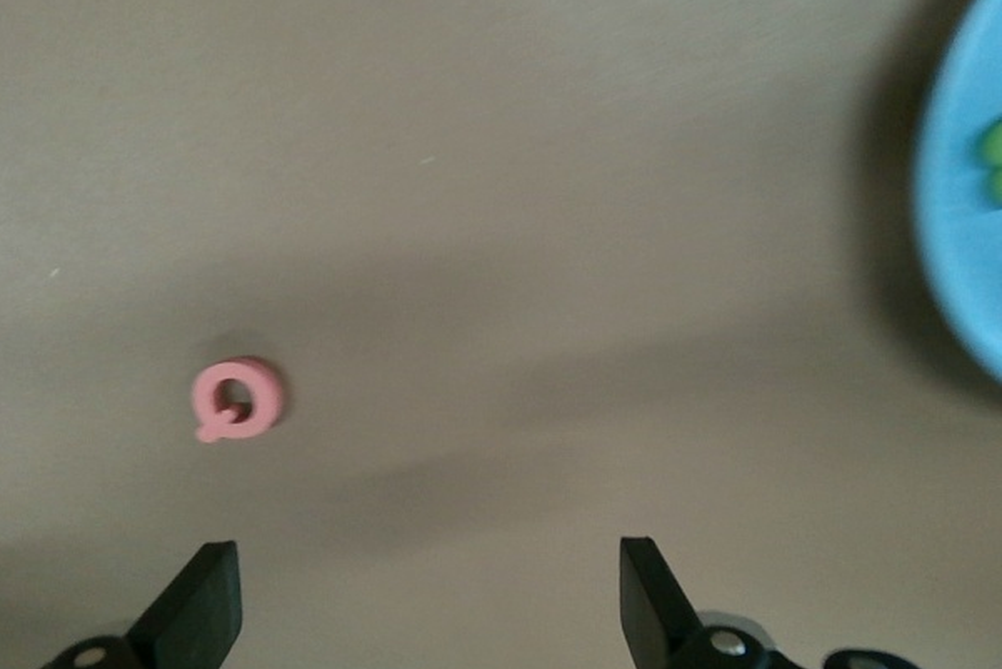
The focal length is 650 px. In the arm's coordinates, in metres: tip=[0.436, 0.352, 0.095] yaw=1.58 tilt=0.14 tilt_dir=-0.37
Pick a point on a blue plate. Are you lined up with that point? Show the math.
Blue plate: at (959, 154)
Spot straight below the gripper: (455, 406)
Error right in the picture ≈ 0.176 m
Error up in the picture ≈ 0.095 m
Picture right, in the arm's axes = (cos(yaw), sin(yaw)) = (cos(1.58), sin(1.58)) = (-0.009, 1.000)
Picture up, in the arm's axes = (-sin(yaw), cos(yaw)) = (-1.000, -0.009)
Move = error right × picture right + error up × picture up = 0.176 × (-0.009, 1.000) + 0.095 × (-1.000, -0.009) = (-0.097, 0.175) m
New position = tip + move = (0.436, 0.352) + (-0.097, 0.175) = (0.339, 0.527) m
Distance to move = √((-0.097)² + 0.175²) = 0.200 m
Lined up (within 0.02 m)? 0.200 ≥ 0.02, so no
